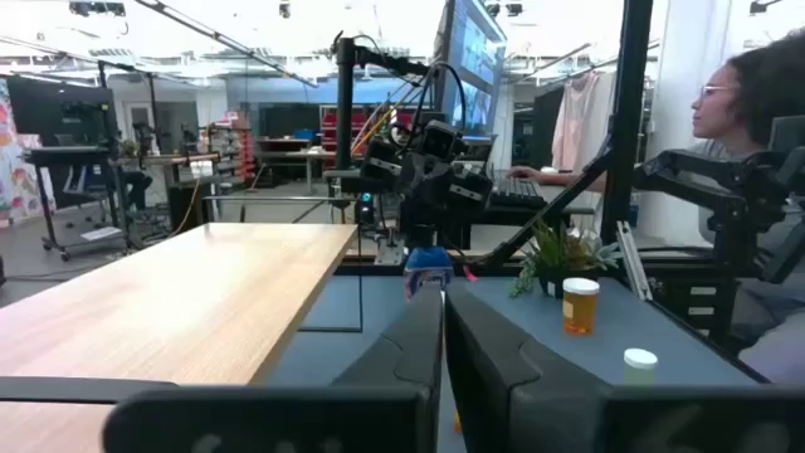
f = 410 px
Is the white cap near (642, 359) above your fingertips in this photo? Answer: No.
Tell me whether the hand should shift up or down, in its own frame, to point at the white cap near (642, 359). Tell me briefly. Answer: Go down.
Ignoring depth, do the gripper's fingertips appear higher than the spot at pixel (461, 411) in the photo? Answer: Yes.
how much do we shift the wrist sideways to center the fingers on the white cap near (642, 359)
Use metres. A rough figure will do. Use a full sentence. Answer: The lateral offset of the white cap near (642, 359) from the gripper fingertips is 0.20 m to the right.
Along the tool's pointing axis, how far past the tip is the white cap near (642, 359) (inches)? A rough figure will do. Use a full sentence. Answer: Along where the gripper points, the separation between its tips and the white cap near (642, 359) is 8 in.
